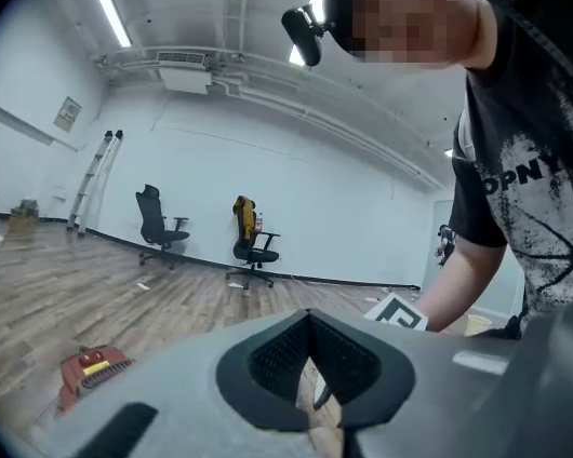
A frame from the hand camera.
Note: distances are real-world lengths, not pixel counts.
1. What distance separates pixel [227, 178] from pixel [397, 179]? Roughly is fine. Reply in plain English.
A straight line from pixel [227, 178] to pixel [397, 179] would be 3.7 meters long.
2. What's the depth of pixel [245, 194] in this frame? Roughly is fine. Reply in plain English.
The depth of pixel [245, 194] is 2.8 meters.
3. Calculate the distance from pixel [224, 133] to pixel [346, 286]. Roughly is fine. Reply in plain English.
The distance from pixel [224, 133] to pixel [346, 286] is 3.6 meters.
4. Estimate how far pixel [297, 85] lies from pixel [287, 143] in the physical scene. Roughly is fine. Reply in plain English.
The Euclidean distance from pixel [287, 143] to pixel [297, 85] measures 1.1 meters.
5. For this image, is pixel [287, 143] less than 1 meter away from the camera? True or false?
False
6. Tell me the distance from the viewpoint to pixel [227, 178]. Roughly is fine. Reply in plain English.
The z-distance from the camera to pixel [227, 178] is 2.7 meters.
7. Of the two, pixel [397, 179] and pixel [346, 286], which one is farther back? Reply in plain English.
Of the two, pixel [397, 179] and pixel [346, 286], the farther is pixel [397, 179].
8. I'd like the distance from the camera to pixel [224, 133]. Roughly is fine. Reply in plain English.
Relative to the camera, pixel [224, 133] sits at a depth of 2.6 meters.
